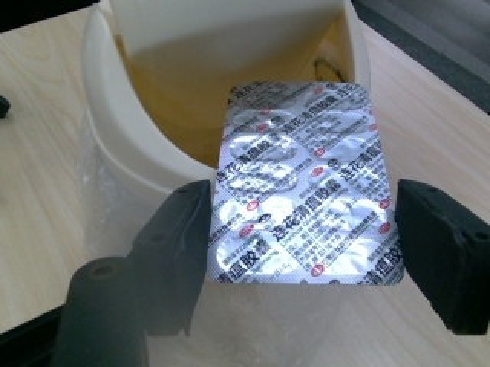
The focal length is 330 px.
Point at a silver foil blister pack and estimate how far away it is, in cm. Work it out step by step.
Location: (303, 230)
Edge pixels: (216, 183), (388, 183)
Apparent span = 388 - 216 = 172 px
True span ≈ 5.3 cm
Distance from the camera = focal length * true span / apparent span = 330 * 5.3 / 172 = 10.2 cm
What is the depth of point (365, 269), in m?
0.088
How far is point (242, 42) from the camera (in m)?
0.145
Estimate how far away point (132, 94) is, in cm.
12.6
